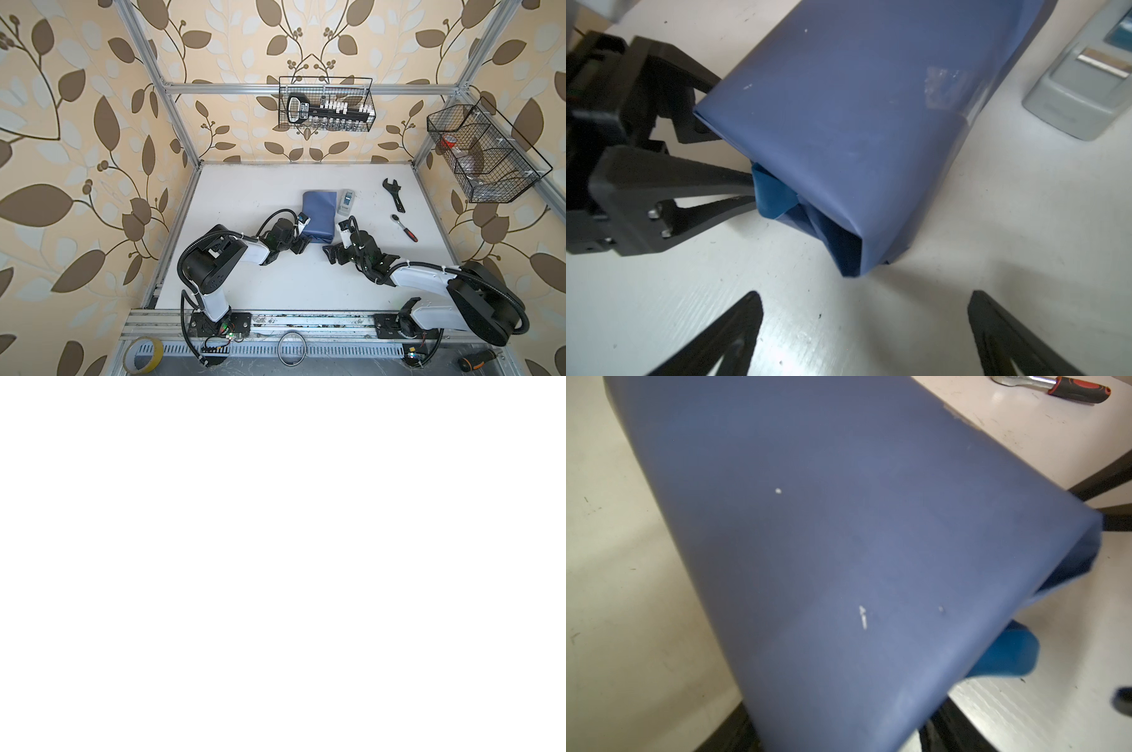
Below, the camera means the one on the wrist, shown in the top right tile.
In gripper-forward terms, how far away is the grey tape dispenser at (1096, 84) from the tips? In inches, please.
Close to 2.8 in.
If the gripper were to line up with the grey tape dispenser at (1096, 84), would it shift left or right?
Confirmed: right.
